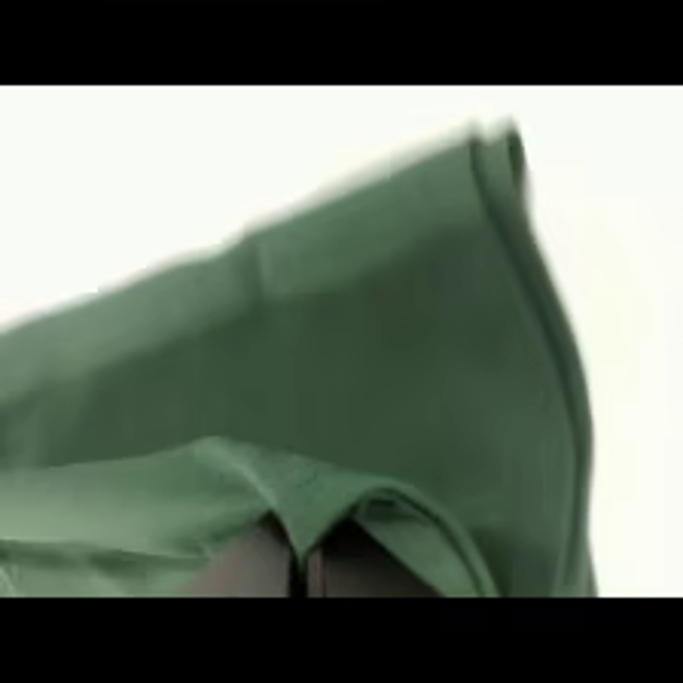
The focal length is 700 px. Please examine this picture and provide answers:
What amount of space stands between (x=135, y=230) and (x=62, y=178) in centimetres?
5.8

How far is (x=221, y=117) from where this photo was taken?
255 millimetres

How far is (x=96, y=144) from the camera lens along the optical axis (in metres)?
0.308

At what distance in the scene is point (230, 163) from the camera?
25.6 cm

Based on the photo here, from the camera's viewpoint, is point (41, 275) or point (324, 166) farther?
point (41, 275)

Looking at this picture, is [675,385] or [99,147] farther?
[99,147]

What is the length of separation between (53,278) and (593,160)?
267mm

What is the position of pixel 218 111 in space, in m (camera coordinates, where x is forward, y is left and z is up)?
(0.255, 0.029, 0.098)

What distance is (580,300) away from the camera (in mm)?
184

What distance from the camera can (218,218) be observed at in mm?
267

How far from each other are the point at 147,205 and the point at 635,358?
0.200 m

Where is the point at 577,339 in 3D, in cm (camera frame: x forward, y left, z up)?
(18.7, -7.5, 1.1)

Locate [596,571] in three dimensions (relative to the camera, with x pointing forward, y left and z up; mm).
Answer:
(196, -84, -54)

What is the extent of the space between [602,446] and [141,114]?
8.42 inches

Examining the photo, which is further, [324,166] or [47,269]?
[47,269]

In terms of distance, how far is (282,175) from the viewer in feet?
0.792

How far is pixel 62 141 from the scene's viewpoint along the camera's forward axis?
324mm

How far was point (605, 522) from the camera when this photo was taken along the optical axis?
0.192 m

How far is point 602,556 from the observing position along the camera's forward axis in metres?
0.195

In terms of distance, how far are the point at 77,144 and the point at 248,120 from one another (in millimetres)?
109
